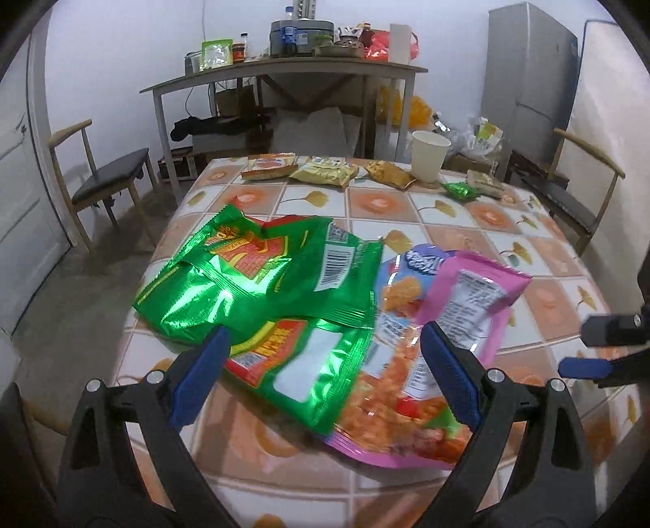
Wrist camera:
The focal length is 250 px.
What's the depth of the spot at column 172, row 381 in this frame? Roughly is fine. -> 0.06 m
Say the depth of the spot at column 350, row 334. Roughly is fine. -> 0.14 m
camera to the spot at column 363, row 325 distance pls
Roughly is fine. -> 0.14 m
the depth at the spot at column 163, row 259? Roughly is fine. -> 0.25 m
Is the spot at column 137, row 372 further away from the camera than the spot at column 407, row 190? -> no
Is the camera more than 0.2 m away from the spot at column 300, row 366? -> no
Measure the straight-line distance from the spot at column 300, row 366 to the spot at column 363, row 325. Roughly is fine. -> 0.04 m
